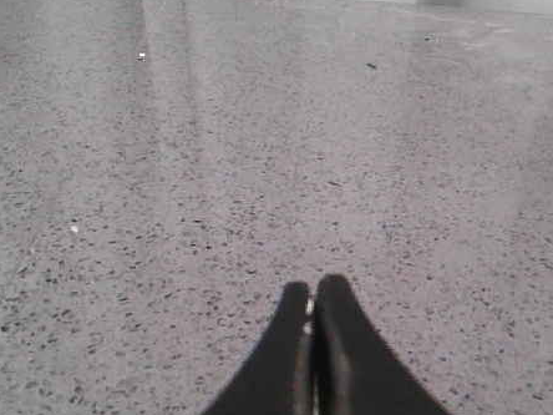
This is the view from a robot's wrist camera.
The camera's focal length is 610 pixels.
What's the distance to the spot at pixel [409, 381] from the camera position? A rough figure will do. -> Around 0.08 metres.
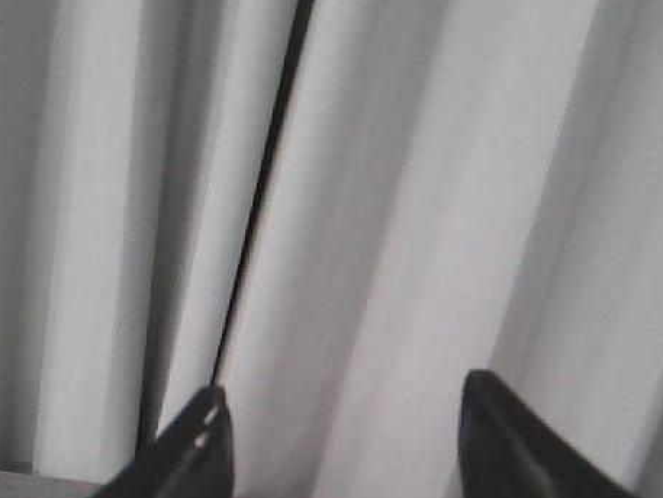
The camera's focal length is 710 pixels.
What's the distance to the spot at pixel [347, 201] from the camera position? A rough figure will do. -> Around 0.59 metres.
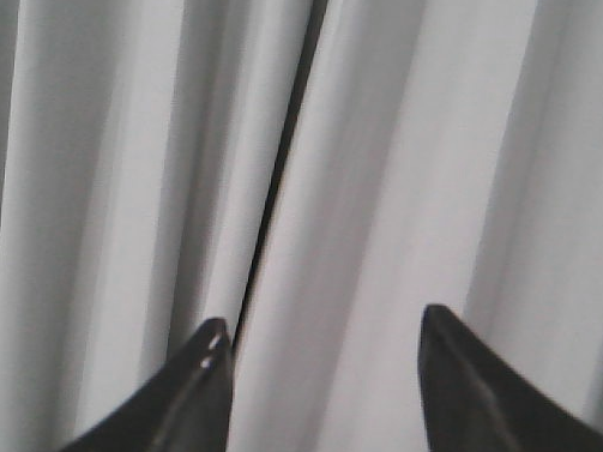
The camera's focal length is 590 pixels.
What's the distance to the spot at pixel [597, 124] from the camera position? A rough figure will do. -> Around 0.60 metres.
